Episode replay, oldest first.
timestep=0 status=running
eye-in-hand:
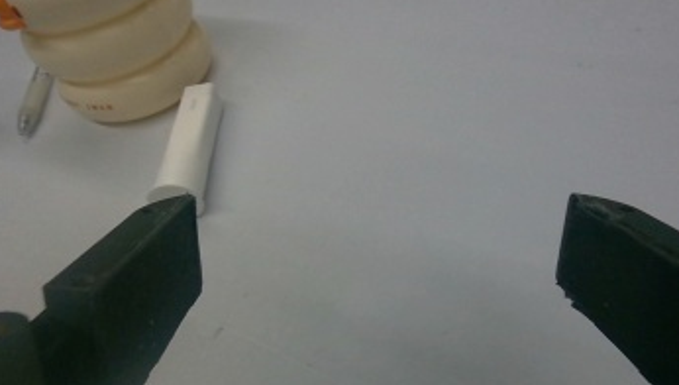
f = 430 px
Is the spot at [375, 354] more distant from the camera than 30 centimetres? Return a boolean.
False

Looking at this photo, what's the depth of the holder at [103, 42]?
Roughly 22.9 centimetres.

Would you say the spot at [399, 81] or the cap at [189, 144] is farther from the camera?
The spot at [399, 81].

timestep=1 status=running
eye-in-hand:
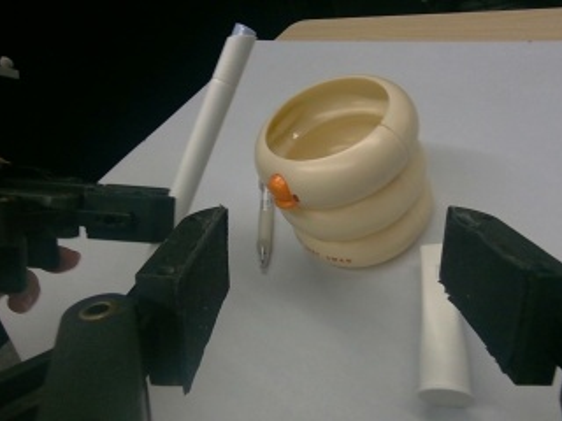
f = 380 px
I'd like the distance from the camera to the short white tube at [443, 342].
Roughly 19.0 centimetres.

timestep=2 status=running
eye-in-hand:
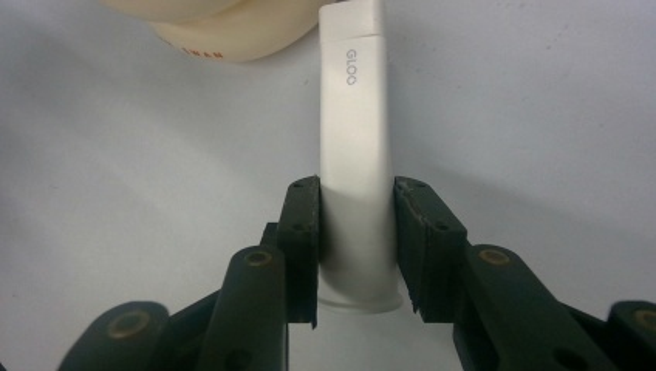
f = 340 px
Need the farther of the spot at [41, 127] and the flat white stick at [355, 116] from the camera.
The spot at [41, 127].

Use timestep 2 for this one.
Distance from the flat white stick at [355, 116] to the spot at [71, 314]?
Roughly 18.6 centimetres.

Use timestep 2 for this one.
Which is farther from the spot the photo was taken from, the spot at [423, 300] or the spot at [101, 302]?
The spot at [101, 302].

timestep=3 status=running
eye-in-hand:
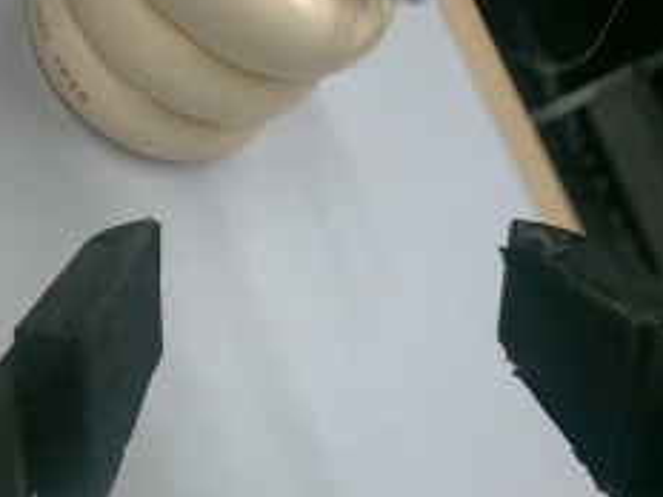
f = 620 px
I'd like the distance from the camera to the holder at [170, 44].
Roughly 17.5 centimetres.

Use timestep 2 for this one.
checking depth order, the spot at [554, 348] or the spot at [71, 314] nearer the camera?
The spot at [554, 348].

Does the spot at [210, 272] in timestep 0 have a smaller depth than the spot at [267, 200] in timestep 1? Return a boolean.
True

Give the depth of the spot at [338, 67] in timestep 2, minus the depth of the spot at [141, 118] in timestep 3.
-11.7 centimetres.

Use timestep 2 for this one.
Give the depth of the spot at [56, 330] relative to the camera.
Roughly 17.7 centimetres.

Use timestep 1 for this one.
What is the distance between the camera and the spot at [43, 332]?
Roughly 35.3 centimetres.

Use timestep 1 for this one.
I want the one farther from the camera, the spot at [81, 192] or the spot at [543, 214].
The spot at [543, 214].

